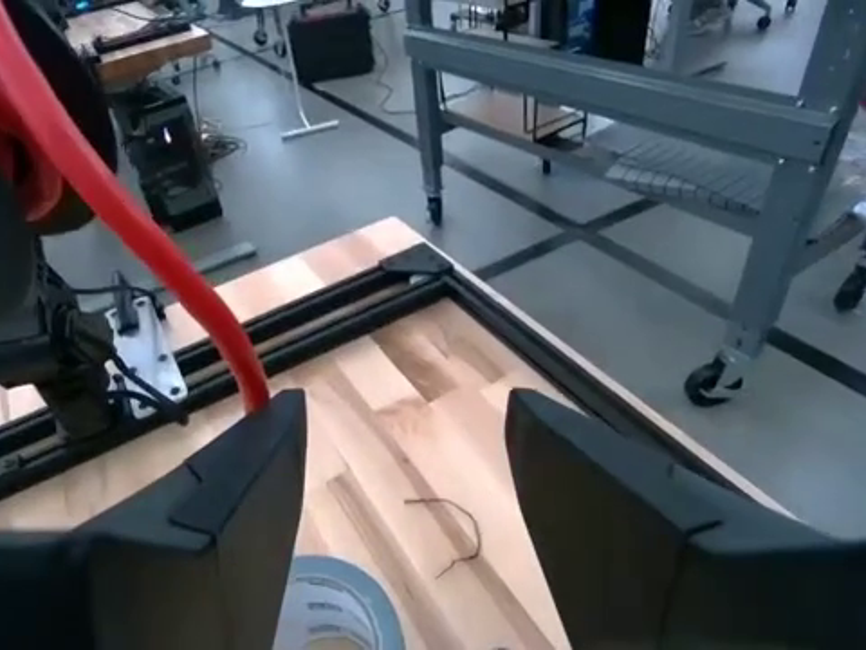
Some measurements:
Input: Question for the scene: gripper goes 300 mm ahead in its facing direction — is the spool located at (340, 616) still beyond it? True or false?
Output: False
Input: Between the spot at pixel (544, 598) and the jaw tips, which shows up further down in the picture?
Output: The spot at pixel (544, 598)
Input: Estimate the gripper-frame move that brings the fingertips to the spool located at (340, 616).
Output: Left by 0.018 m, down by 0.225 m, forward by 0.161 m
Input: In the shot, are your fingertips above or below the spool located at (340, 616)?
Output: Above
